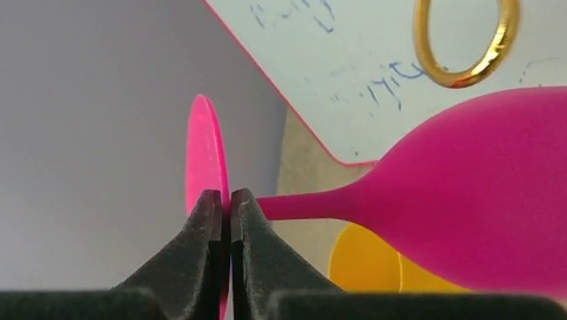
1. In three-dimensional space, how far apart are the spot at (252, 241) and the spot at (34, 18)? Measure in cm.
73.5cm or so.
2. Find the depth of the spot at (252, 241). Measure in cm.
Close to 10.1cm.
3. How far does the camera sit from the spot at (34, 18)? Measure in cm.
70.6cm.
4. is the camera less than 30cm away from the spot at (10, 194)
Nope.
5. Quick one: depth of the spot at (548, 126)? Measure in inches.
I'd estimate 6.7in.
